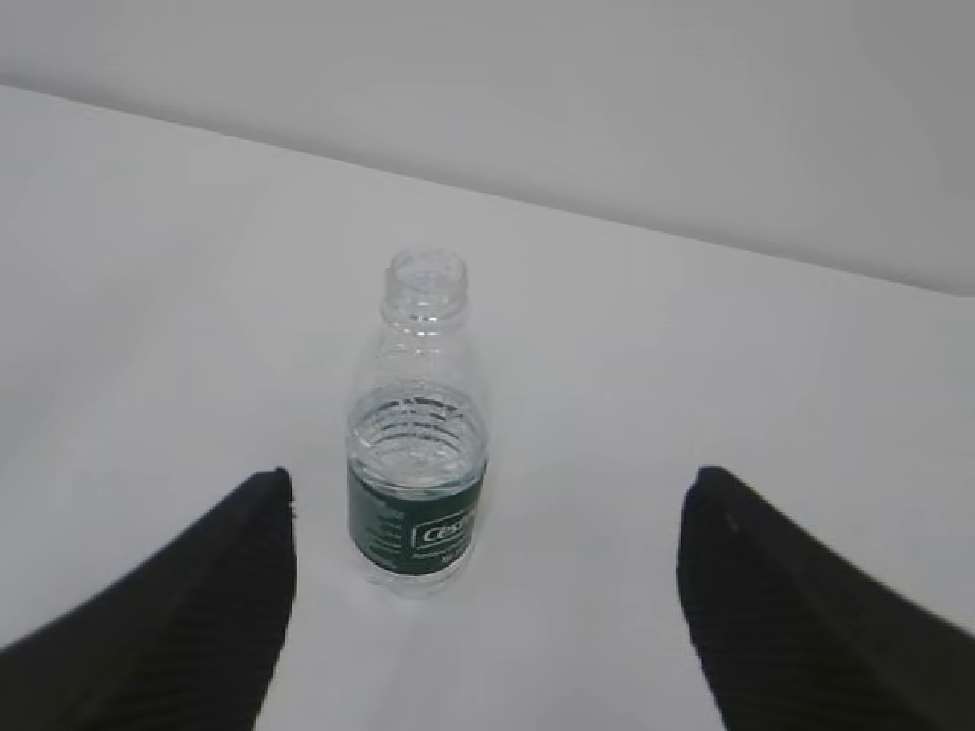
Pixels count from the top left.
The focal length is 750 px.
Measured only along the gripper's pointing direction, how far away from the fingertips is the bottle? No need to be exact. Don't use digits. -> one hundred fifty-three millimetres
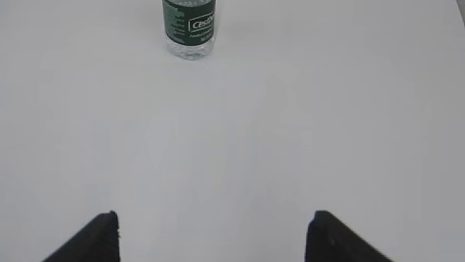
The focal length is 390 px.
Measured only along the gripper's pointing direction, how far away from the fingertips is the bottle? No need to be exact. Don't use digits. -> three hundred thirty-two millimetres
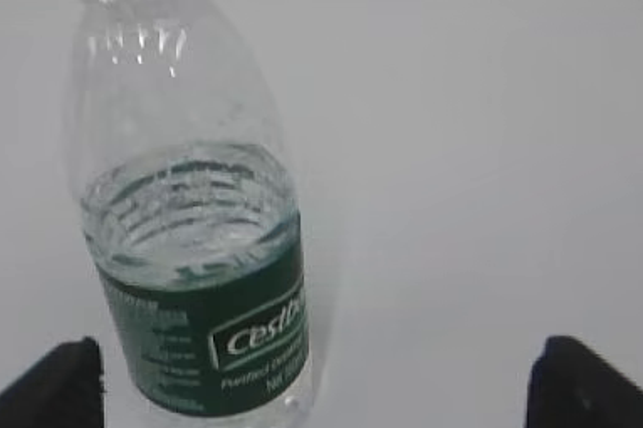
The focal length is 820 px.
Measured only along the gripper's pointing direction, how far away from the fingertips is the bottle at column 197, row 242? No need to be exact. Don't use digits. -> ninety millimetres
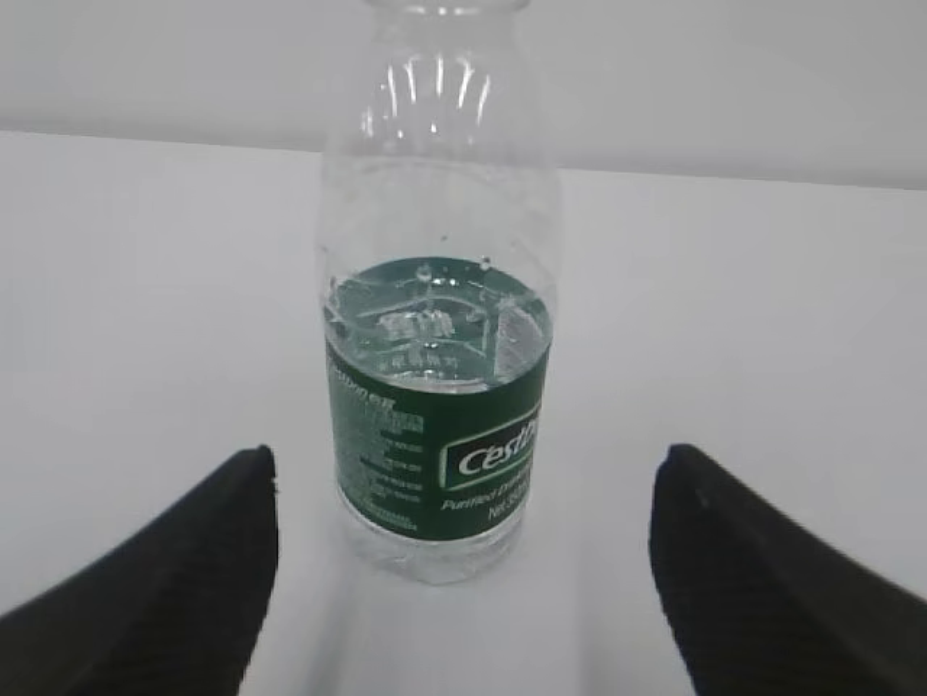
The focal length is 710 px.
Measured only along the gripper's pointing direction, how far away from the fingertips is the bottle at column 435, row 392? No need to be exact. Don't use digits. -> thirty-nine millimetres
